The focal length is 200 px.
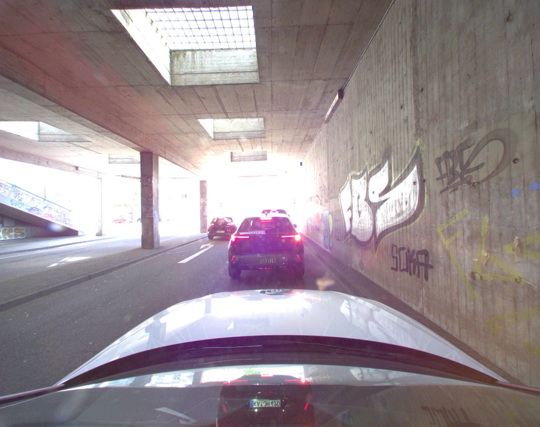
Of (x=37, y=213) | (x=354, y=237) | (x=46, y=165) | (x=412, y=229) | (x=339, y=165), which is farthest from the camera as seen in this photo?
(x=37, y=213)

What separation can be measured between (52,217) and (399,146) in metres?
20.1

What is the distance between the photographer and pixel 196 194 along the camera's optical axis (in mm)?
47990

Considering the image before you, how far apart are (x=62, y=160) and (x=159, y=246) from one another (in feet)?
30.6

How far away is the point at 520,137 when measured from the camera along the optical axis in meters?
1.67

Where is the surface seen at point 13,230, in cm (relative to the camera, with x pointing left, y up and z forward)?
(1689, -118, 1309)

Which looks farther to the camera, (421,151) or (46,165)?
(46,165)

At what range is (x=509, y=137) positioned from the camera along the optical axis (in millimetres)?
1733

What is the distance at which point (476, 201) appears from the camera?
204 centimetres

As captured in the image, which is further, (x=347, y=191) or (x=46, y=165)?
(x=46, y=165)

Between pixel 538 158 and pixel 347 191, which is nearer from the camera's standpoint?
pixel 538 158

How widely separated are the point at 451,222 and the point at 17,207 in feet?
64.2

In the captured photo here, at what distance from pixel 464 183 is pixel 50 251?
564 inches

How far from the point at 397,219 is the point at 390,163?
37.5 inches

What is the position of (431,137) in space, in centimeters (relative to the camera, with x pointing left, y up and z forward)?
(-199, 93, 255)

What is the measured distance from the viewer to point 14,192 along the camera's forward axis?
11765 mm

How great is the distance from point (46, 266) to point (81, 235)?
12546 mm

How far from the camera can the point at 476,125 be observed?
2.02m

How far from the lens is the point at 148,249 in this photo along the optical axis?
818 centimetres

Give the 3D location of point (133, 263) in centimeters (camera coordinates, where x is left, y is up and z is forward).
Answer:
(443, -159, 639)

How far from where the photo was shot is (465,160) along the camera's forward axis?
213 centimetres

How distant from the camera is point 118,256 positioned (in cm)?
688

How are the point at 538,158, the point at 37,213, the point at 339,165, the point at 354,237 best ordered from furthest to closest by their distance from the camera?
1. the point at 37,213
2. the point at 339,165
3. the point at 354,237
4. the point at 538,158
